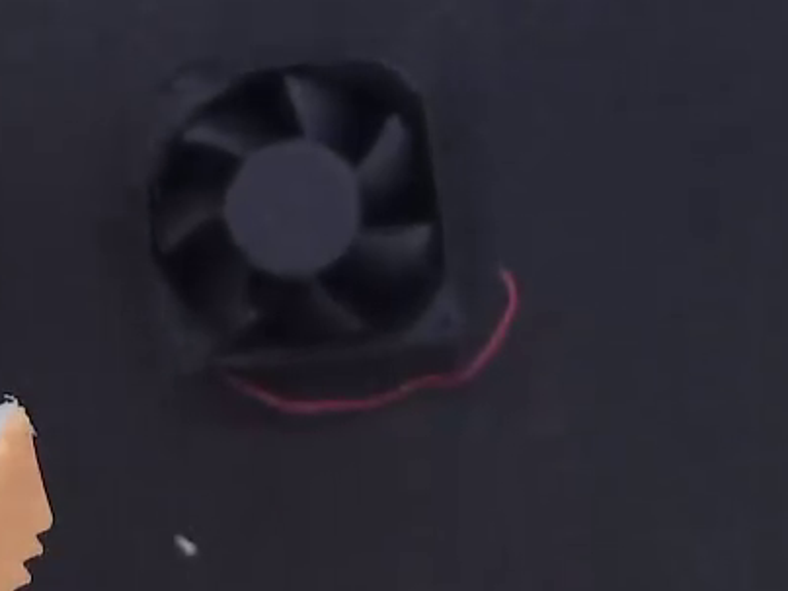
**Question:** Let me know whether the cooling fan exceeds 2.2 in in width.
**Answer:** yes

